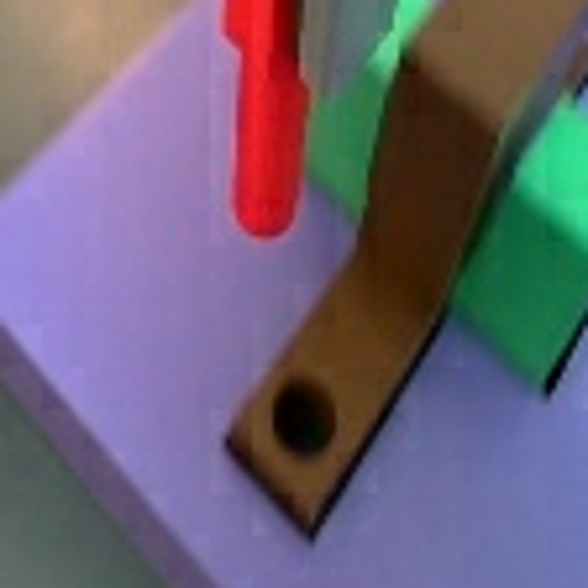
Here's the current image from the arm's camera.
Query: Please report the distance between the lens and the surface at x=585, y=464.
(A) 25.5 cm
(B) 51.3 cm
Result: A
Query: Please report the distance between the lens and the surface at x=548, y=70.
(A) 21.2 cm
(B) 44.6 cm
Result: A
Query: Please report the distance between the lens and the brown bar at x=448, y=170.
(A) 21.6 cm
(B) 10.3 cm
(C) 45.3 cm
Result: A
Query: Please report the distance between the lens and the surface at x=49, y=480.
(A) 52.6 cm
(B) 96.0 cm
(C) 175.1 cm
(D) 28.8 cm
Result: D
